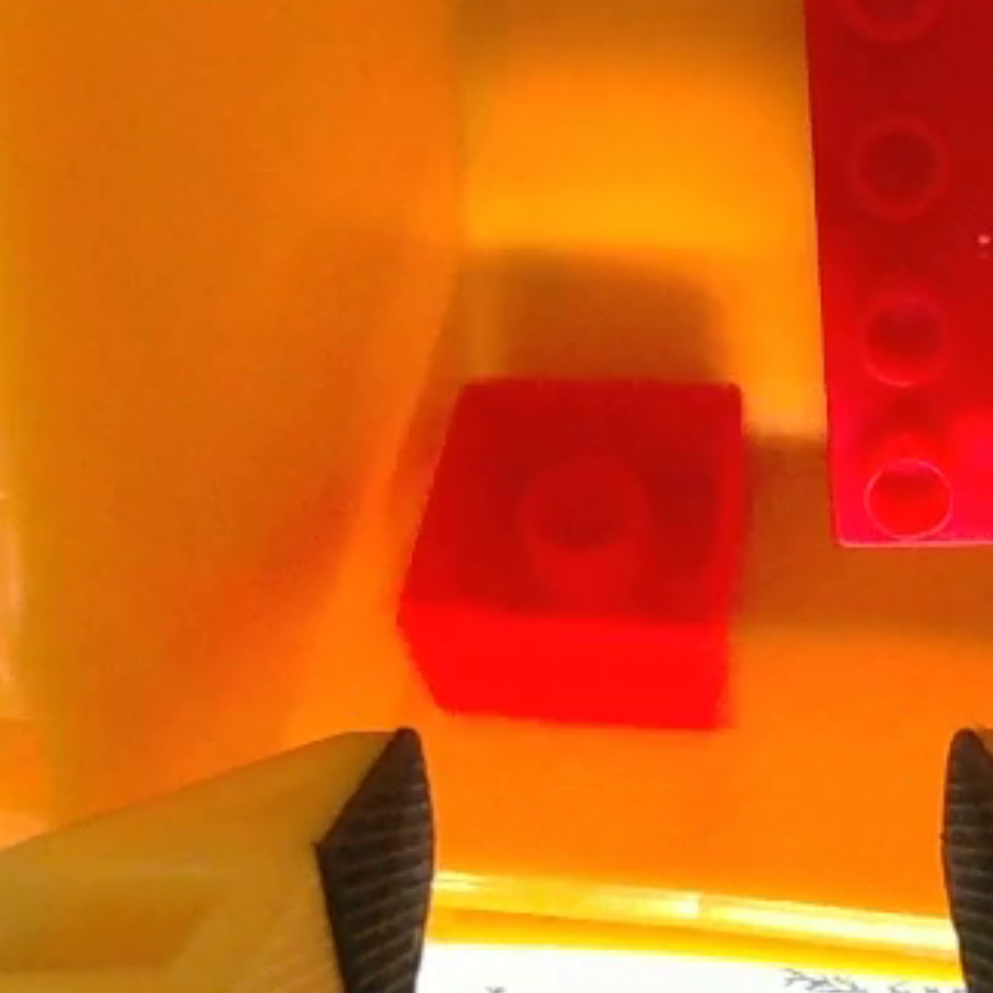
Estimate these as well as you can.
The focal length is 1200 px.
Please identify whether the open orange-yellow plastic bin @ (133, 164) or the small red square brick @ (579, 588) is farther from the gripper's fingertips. open orange-yellow plastic bin
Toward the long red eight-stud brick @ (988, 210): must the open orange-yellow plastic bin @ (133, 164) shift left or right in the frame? right
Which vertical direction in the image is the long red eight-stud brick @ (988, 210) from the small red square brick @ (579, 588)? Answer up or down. up
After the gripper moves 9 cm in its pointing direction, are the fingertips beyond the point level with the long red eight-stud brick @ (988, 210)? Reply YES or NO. YES
